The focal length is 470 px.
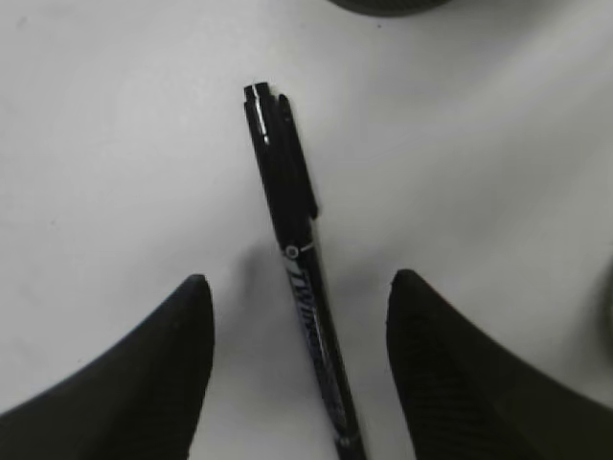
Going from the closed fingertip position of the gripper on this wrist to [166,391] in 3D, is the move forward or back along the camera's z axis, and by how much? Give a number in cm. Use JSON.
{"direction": "back", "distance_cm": 3.9}

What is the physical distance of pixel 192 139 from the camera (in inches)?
4.95

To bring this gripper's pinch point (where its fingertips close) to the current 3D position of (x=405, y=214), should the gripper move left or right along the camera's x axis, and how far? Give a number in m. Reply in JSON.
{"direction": "right", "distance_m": 0.028}

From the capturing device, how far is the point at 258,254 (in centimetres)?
13.1

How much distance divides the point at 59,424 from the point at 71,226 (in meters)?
0.08

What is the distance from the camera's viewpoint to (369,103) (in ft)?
0.41

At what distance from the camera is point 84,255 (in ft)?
0.42

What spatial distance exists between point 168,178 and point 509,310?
10.3cm

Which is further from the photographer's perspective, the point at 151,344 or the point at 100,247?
the point at 100,247

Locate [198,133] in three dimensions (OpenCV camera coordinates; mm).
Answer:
(-29, -21, 126)

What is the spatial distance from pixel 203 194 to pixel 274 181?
2.1 centimetres

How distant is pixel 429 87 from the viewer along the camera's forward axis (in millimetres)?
126

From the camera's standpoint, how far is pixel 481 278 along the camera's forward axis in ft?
0.44

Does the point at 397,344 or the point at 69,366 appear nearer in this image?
the point at 397,344

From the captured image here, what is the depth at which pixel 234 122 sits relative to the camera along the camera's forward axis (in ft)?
0.41

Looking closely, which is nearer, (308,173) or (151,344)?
(151,344)

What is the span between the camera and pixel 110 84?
0.404ft

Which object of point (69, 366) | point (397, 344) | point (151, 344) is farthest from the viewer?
point (69, 366)

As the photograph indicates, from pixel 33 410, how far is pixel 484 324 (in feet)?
0.37

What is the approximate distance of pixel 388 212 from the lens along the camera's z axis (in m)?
0.13

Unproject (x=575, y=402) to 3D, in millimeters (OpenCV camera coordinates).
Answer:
(38, 27, 68)

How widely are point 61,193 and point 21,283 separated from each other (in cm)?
2.8

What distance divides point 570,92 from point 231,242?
100 millimetres

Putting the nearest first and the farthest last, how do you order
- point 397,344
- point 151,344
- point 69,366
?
point 151,344, point 397,344, point 69,366

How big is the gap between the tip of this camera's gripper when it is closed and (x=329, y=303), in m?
0.01

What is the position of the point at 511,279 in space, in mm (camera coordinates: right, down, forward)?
(58, 19, 134)

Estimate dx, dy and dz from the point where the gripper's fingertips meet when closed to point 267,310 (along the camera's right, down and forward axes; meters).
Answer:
(-0.010, 0.003, 0.012)
